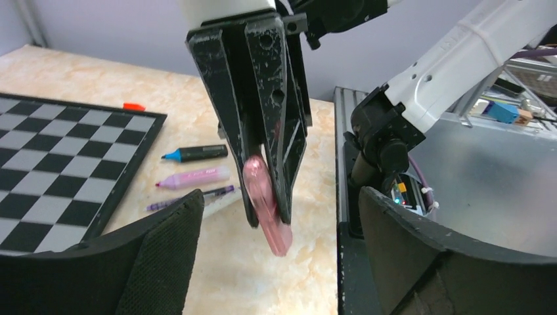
Work out how far the point at x=159, y=73 is from the point at x=483, y=129. I need it in cm. Just the number. 73.5
Along the viewing direction, how far away is the point at x=423, y=209? I need it in cm. Just the number. 43.1
Guess how far the point at x=154, y=147 is from the lens. I need it in cm. Just the number. 45.2
Find out if the point at x=335, y=103 is farther than 30 cm from the camera
Answer yes or no. yes
Let me check the distance from the point at x=335, y=103 to the point at x=423, y=209. I need it in cm. Just the number. 30.4
How far from the camera would you say the point at x=159, y=73 is? I need it in cm. Just the number. 62.6
Checking: how far is the point at x=37, y=59 from my camera right now? I need it in cm. Just the number. 59.7
From the camera, how far is the point at x=366, y=64? I need it in cm. Just the number. 64.5
